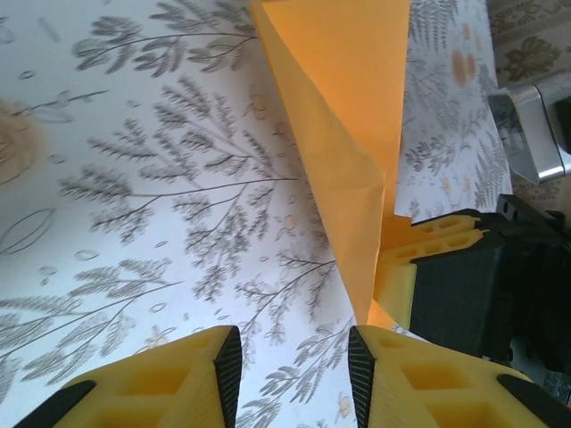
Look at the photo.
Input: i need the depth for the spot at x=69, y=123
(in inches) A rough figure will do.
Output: 5 inches
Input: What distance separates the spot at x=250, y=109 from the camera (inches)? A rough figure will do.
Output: 7 inches
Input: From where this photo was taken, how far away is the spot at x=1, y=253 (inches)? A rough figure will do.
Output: 5 inches
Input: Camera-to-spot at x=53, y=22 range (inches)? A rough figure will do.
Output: 5 inches
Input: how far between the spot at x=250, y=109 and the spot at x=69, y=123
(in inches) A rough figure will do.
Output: 3 inches
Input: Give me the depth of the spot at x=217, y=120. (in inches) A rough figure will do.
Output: 7 inches
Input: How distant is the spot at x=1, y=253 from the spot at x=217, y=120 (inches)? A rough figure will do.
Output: 4 inches
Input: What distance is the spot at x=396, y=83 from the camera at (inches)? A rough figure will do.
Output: 6 inches
